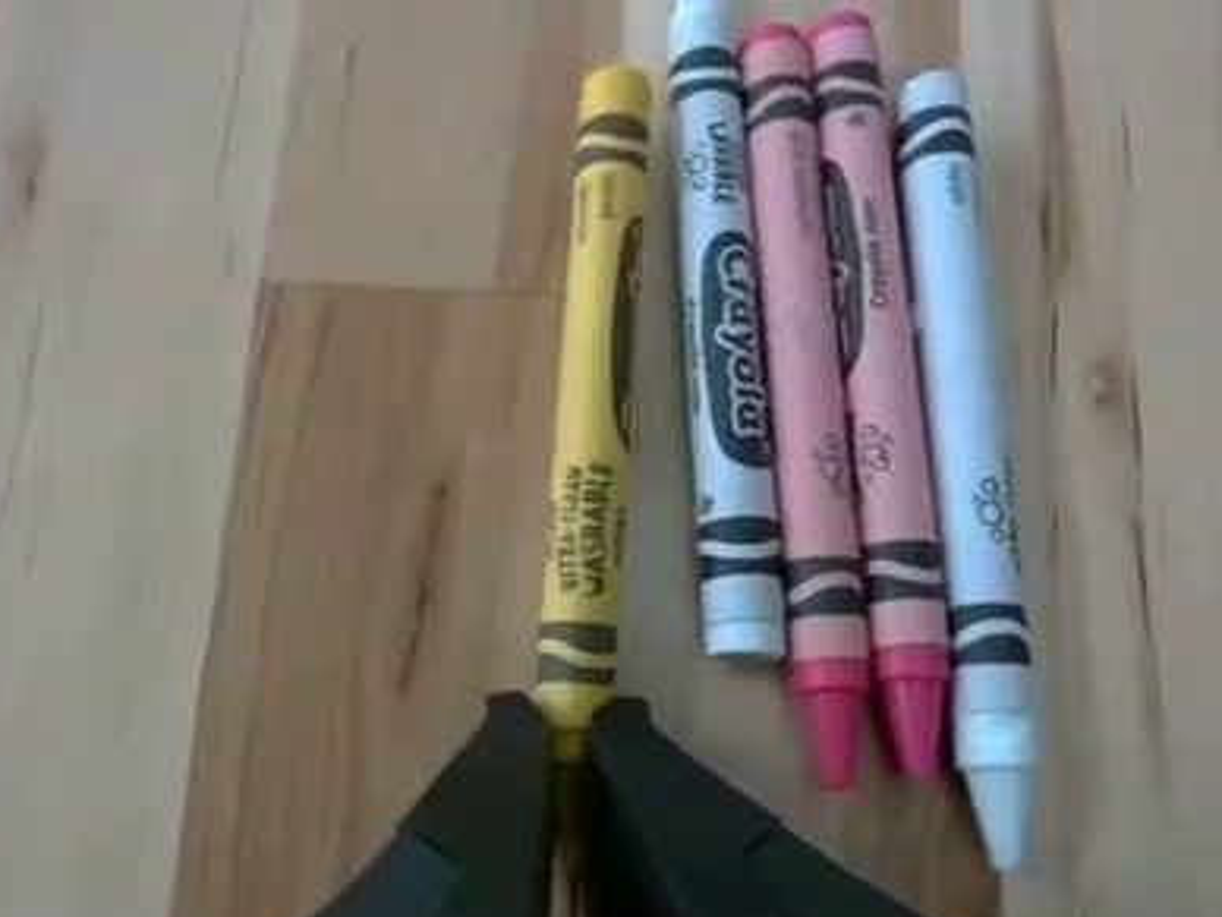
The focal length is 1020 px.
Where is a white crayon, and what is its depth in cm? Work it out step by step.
Location: (930, 140)
Edges: (931, 73), (1010, 866)
Span in pixels = sqrt((1010 - 931)**2 + (866 - 73)**2) = 797 px
Real span ~ 9.3 cm
Depth = focal length * real span / span in pixels = 1020 * 9.3 / 797 = 11.9 cm
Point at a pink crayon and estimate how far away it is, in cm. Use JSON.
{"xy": [861, 209], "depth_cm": 12.2}
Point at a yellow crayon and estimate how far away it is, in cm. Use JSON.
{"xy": [609, 171], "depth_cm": 11.8}
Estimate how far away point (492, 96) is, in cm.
13.2
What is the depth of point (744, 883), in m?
0.07
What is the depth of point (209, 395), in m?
0.12
